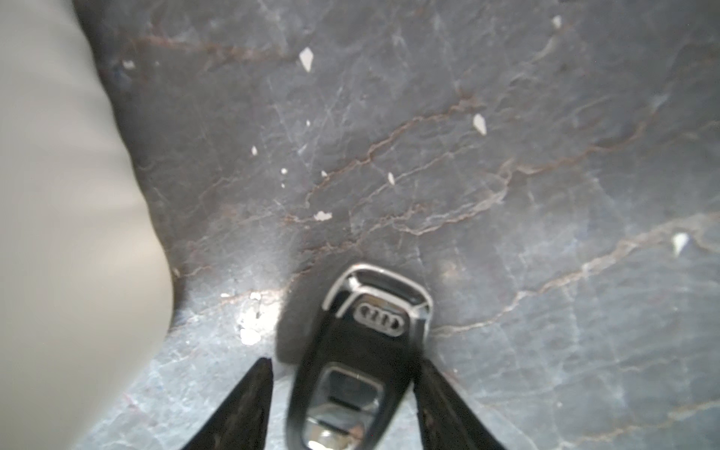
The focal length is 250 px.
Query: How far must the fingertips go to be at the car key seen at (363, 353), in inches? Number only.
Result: 0.5
